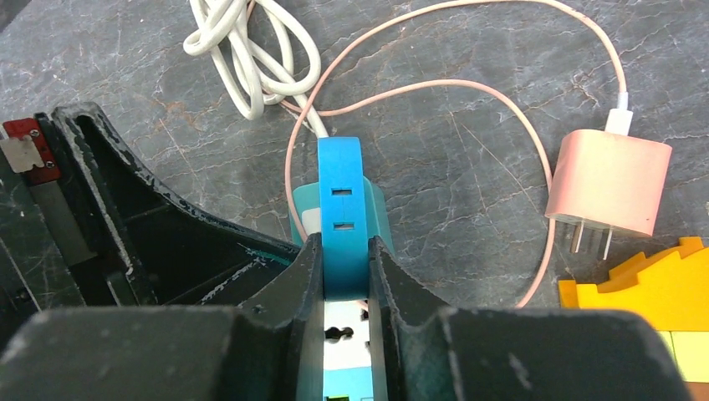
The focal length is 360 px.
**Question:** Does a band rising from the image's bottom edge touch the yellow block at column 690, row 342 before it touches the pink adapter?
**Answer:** yes

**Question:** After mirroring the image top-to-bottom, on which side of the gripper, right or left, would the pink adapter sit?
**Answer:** right

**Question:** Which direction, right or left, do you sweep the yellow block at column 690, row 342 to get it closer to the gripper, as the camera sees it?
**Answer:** left

